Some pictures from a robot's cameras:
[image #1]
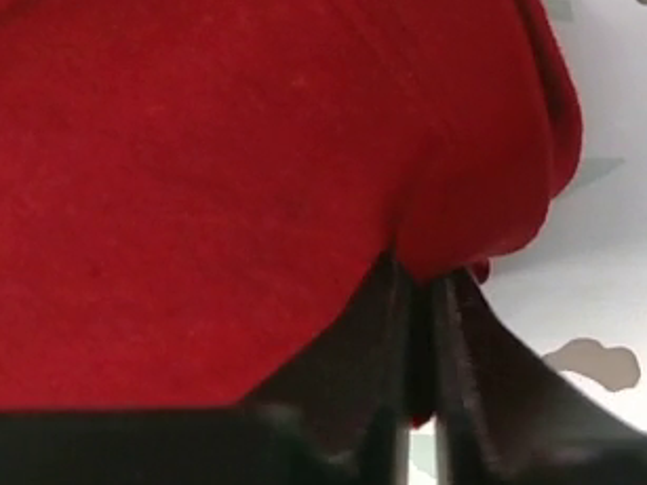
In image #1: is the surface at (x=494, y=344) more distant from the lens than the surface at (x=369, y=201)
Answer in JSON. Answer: {"estimate": false}
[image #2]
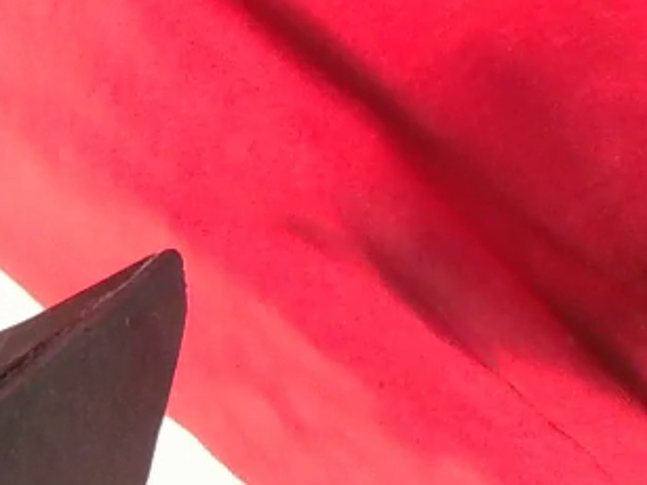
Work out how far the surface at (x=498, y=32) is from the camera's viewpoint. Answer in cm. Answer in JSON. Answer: {"estimate_cm": 13}
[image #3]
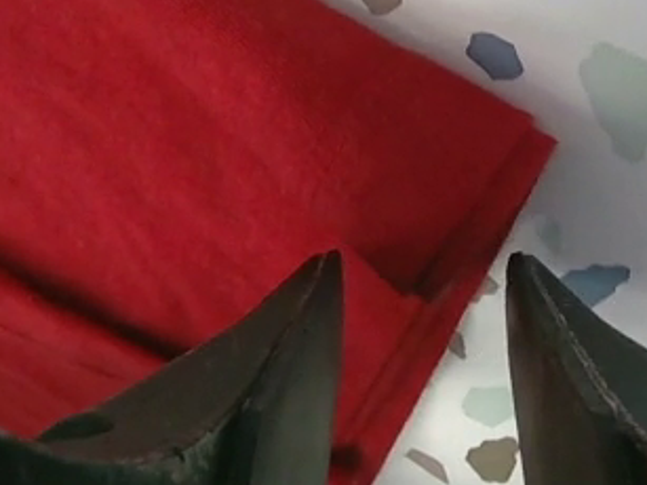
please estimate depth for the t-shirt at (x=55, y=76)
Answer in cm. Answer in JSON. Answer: {"estimate_cm": 17}
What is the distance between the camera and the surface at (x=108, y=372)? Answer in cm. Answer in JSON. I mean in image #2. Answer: {"estimate_cm": 12}
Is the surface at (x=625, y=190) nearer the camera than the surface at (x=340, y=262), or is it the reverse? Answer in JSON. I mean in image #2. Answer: {"estimate": "surface at (x=625, y=190)"}
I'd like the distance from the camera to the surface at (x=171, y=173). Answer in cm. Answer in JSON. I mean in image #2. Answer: {"estimate_cm": 18}
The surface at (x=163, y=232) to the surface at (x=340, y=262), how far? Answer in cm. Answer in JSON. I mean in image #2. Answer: {"estimate_cm": 4}
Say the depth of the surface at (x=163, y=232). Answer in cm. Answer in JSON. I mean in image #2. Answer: {"estimate_cm": 19}
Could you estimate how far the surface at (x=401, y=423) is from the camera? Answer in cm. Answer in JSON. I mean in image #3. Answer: {"estimate_cm": 19}
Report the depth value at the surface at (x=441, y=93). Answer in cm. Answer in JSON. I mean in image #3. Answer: {"estimate_cm": 14}
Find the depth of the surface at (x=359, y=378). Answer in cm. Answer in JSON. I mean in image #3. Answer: {"estimate_cm": 18}
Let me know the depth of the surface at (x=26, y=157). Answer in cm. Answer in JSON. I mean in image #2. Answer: {"estimate_cm": 19}
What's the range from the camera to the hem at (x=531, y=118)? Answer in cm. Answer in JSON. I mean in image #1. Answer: {"estimate_cm": 12}
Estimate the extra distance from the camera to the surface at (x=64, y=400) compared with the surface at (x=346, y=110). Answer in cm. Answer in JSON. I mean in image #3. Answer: {"estimate_cm": 10}
